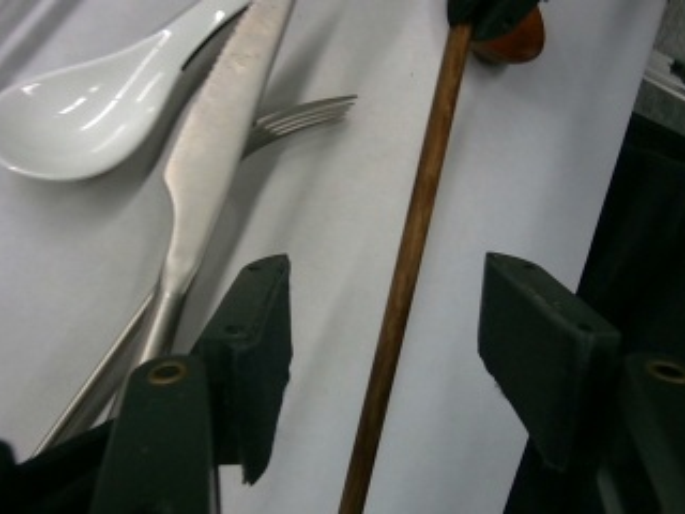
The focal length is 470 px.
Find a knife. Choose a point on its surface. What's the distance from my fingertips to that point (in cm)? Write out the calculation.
Where the fingertips would meet: pixel (387, 288), depth ~ 11.4 cm
Knife: pixel (206, 155), depth ~ 14.9 cm
Ahead = object depth - fingertip depth = 14.9 - 11.4 = 3.5 cm
Right of the fingertips ~ -5.5 cm
Down from the fingertips ~ -4.0 cm
Distance = sqrt(ahead**2 + right**2 + down**2) = sqrt(3.5**2 + (-5.5)**2 + (-4.0)**2) = 7.6 cm
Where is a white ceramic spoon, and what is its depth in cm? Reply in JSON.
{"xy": [69, 121], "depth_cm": 15.5}
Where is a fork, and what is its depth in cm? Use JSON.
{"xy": [309, 114], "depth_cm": 18.0}
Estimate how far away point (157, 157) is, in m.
0.172
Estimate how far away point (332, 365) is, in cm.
16.5
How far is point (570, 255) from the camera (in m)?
0.194
